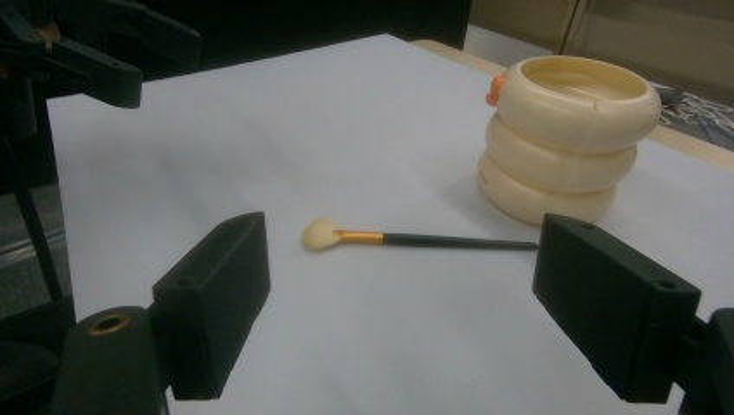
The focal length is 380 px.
What's the camera's distance to the spot at pixel (412, 320)? In cm, please. Round it. Number only.

22

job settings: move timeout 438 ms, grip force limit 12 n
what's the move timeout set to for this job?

the move timeout is 438 ms.

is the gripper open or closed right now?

it's open

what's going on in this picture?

a robot gripper is over a white table with a dark-handled brush lying on it and a cream ringed cup standing behind.

Hey, which is nearer the camera, the spot at pixel (366, 237) or the cup at (568, 137)?

cup at (568, 137)

Checking: how far is the spot at pixel (521, 303) from my camera right now? In cm, please. Round it. Number only.

23

How far away from the viewer does the brush at (416, 239) sit? In cm, please. Round it. Number only.

26

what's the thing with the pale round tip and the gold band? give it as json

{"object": "brush"}

